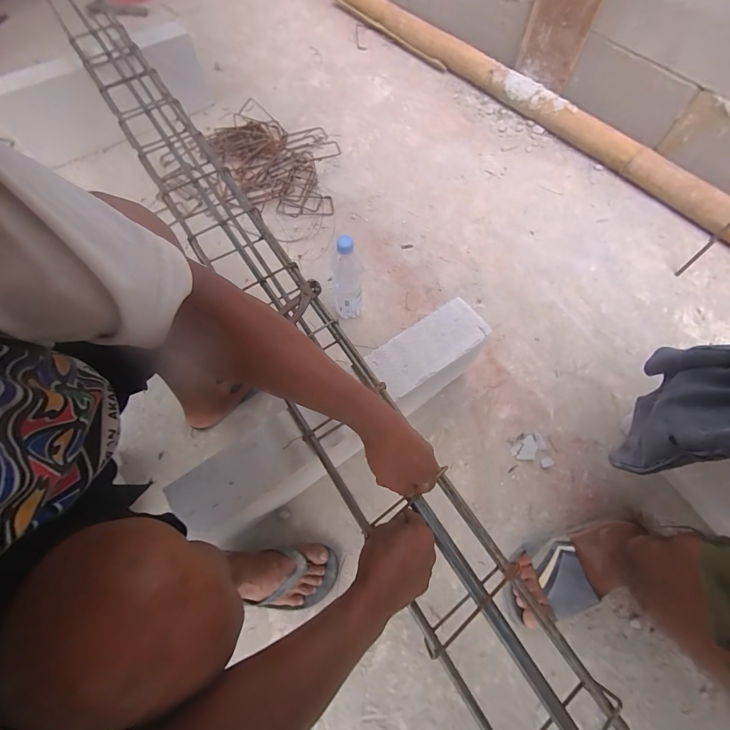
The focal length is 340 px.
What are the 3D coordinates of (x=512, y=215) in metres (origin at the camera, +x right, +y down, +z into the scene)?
(0.447, -0.452, 1.032)

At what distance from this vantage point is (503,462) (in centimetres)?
72.4

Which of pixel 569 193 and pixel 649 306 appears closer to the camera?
pixel 649 306

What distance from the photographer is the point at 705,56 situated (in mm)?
849

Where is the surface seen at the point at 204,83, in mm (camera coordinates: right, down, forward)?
(-618, -1082, 1312)

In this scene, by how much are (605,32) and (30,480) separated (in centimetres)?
158.6

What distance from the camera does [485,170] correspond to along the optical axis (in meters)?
1.123

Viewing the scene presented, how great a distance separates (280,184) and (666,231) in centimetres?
114.5

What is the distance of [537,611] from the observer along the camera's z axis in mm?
394

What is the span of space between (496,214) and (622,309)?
43.6cm

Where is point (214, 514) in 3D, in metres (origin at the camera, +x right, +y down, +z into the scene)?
(-0.222, 0.221, 0.504)

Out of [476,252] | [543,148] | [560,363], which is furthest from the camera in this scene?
[543,148]

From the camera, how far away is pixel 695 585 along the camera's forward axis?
0.319 m

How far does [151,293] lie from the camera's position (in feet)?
0.782

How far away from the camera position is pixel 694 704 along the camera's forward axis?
22.08 inches

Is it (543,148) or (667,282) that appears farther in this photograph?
(543,148)

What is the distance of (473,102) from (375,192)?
61.2 centimetres

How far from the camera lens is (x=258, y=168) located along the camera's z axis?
111.9 cm

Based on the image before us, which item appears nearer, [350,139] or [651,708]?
[651,708]

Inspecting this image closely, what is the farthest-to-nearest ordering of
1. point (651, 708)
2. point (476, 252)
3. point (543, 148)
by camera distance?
1. point (543, 148)
2. point (476, 252)
3. point (651, 708)

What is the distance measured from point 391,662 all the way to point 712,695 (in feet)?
1.742

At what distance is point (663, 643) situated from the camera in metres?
0.589

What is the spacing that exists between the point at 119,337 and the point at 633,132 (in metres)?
1.479
